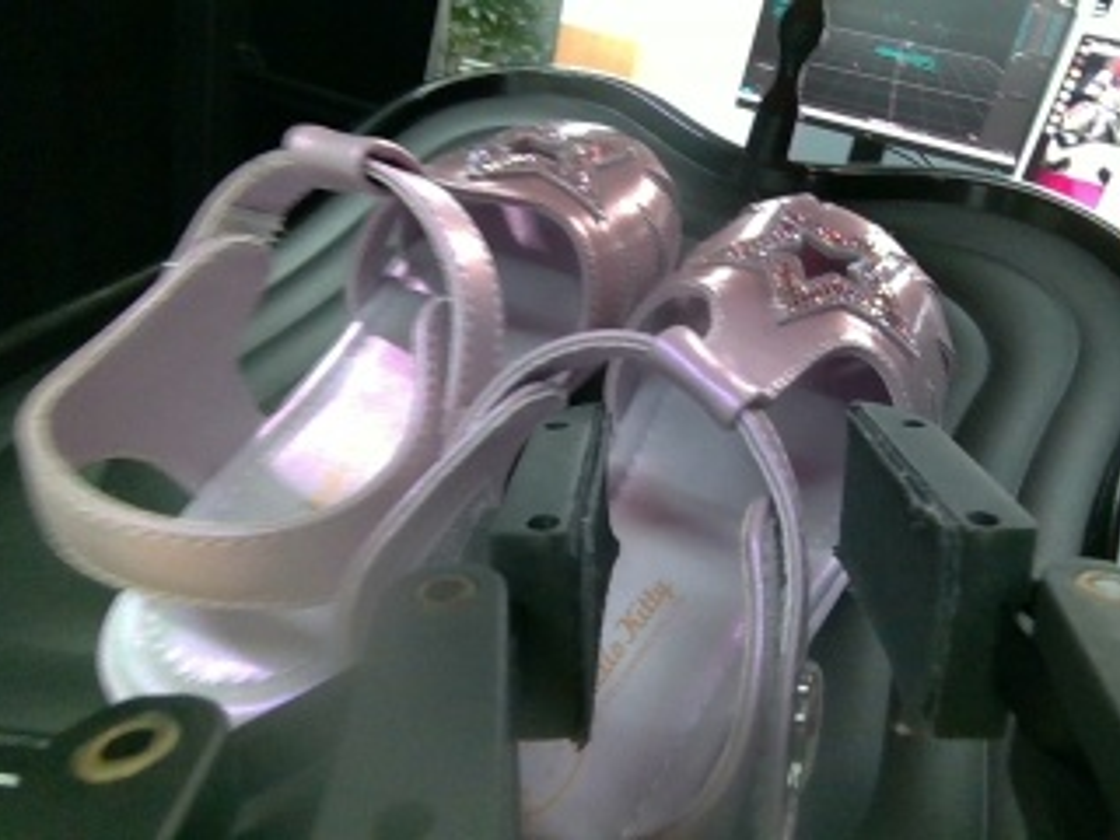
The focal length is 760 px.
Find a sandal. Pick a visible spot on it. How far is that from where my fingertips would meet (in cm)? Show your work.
Where the fingertips would meet: pixel (720, 463), depth ≈ 11.2 cm
Sandal: pixel (292, 474), depth ≈ 15.4 cm
Ahead = object depth - fingertip depth = 15.4 - 11.2 = 4.2 cm
Right of the fingertips ≈ -8.4 cm
Down from the fingertips ≈ 0.5 cm
Total distance = sqrt(ahead^2 + right^2 + down^2) = sqrt(4.2^2 + (-8.4)^2 + 0.5^2) = 9.4 cm
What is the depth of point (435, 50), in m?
1.468
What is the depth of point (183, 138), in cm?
144.7
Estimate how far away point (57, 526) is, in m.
0.099
